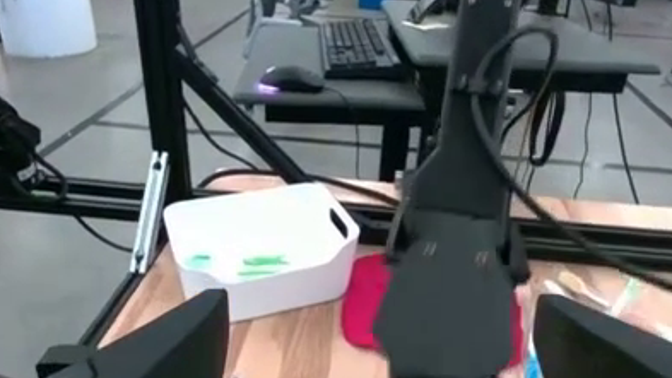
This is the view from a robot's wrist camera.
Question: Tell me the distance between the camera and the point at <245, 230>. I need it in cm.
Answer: 66.1

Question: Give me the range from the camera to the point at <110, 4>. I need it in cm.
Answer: 517.4

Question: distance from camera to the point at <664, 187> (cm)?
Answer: 281.4

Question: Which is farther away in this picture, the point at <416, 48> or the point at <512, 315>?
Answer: point at <416, 48>

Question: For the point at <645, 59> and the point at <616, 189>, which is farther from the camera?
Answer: point at <616, 189>

